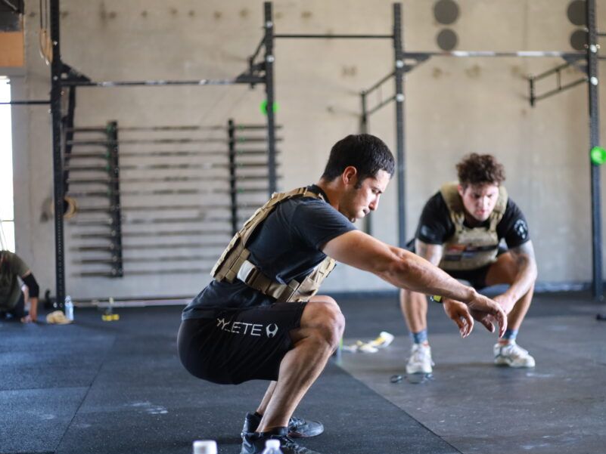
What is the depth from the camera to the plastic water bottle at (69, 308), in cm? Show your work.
Edge pixels: (68, 295), (69, 320)
Real size parallel to the image plane ≈ 22.3 cm
Apparent size = √((69 − 68)² + (320 − 295)²) = 25 px
Focal length ≈ 770 px
Depth = focal length × real size ÷ apparent size = 770 × 22.3 ÷ 25 = 686.8 cm
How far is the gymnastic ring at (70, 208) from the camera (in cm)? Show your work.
Edge pixels: (69, 196), (69, 218)
Real size parallel to the image plane ≈ 23.0 cm
Apparent size = 218 − 196 = 22 px
Depth = focal length × real size ÷ apparent size = 770 × 23.0 ÷ 22 = 805.0 cm
